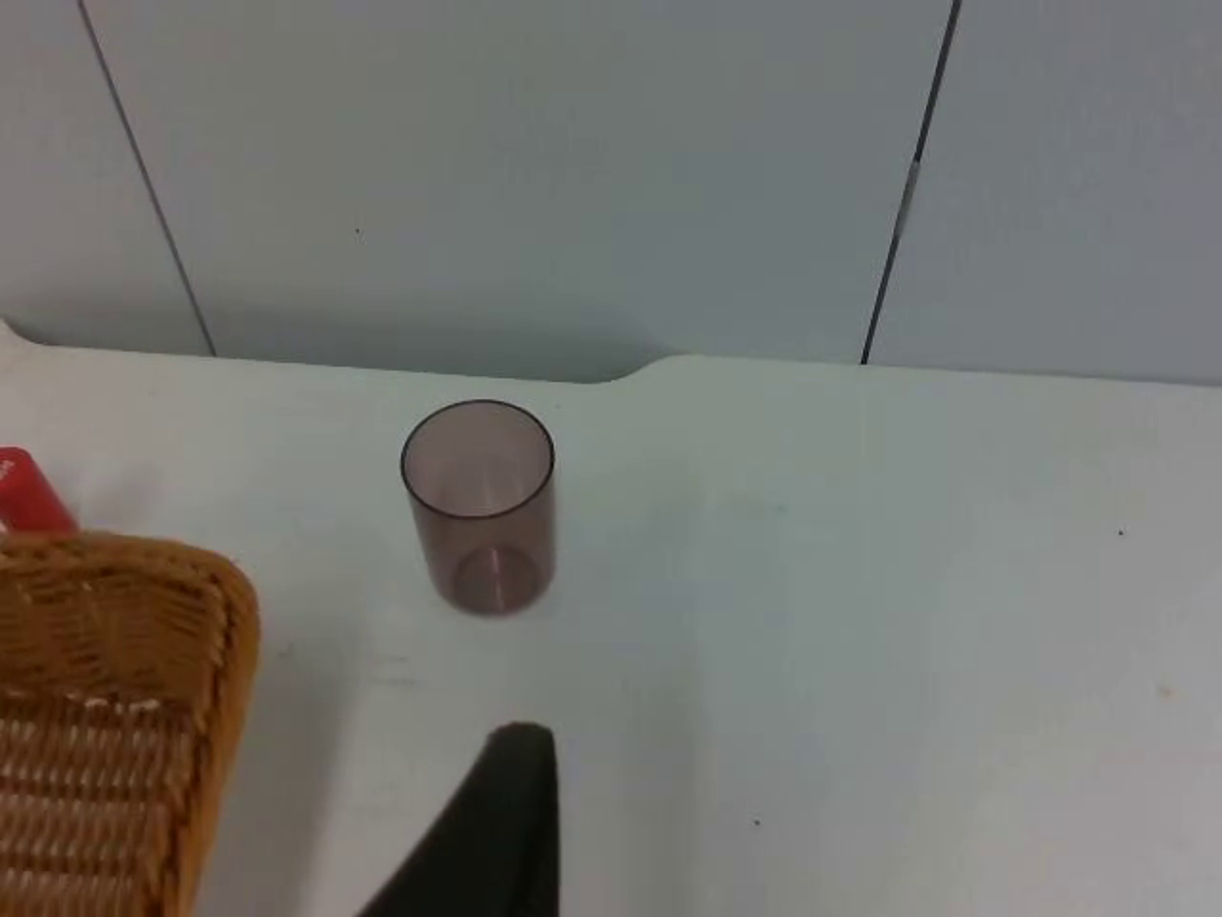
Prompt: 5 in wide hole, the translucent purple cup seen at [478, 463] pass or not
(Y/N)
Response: Y.

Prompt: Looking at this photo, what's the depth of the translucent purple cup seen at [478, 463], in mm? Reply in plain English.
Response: The camera sees the translucent purple cup seen at [478, 463] at a depth of 564 mm.

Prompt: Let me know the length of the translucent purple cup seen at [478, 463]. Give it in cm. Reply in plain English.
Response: End to end, the translucent purple cup seen at [478, 463] spans about 10.6 cm.

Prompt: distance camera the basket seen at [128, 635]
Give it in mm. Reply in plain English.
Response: The basket seen at [128, 635] appears at a camera distance of 501 mm.

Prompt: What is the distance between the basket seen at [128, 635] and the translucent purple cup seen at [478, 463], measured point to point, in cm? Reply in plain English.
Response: Measured in 3D, the distance from the basket seen at [128, 635] to the translucent purple cup seen at [478, 463] is 17.2 cm.

